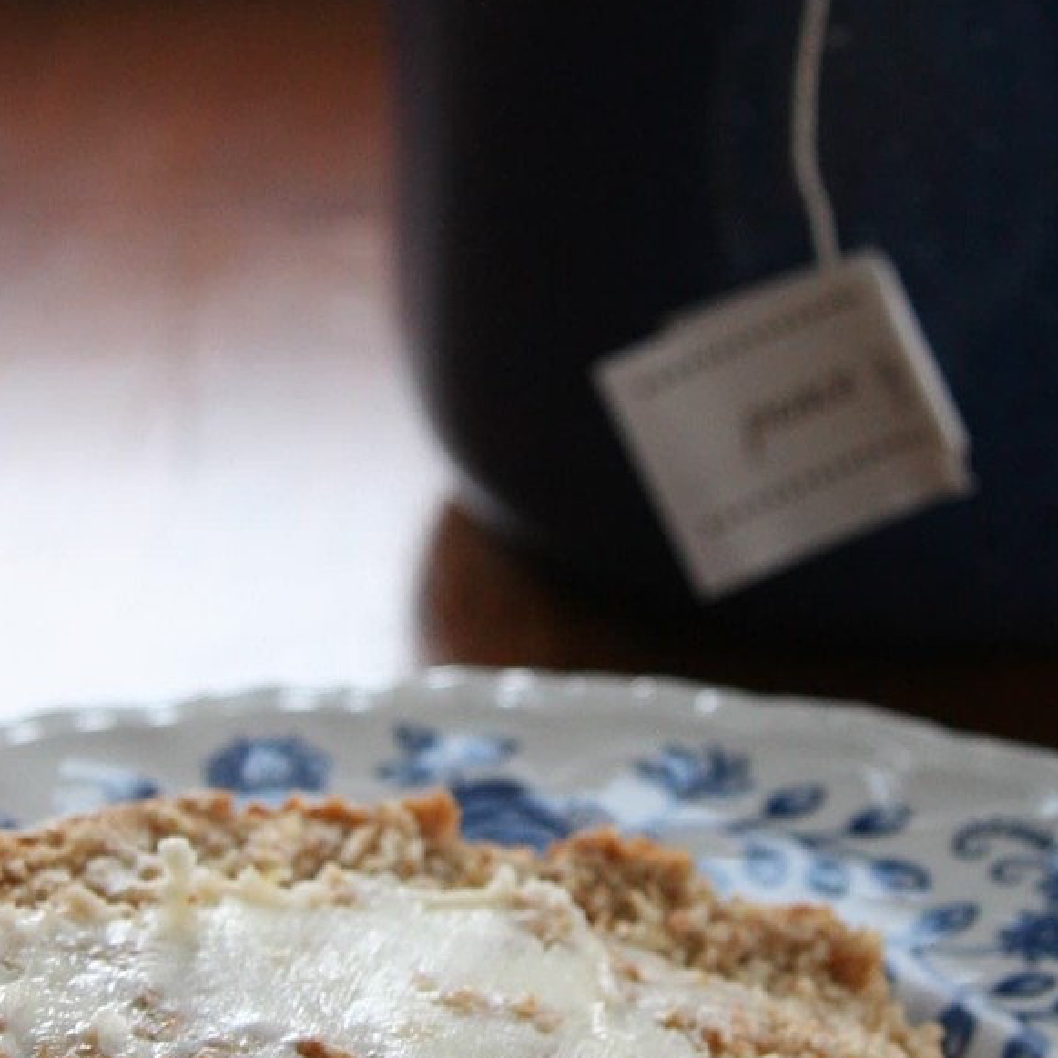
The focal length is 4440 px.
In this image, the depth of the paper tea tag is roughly forty-two centimetres.
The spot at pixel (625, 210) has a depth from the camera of forty-one centimetres.
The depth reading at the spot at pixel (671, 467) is forty-two centimetres.
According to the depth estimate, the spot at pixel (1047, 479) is forty-two centimetres from the camera.
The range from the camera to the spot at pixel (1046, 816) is thirty-eight centimetres.
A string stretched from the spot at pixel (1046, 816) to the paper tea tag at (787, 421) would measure five centimetres.
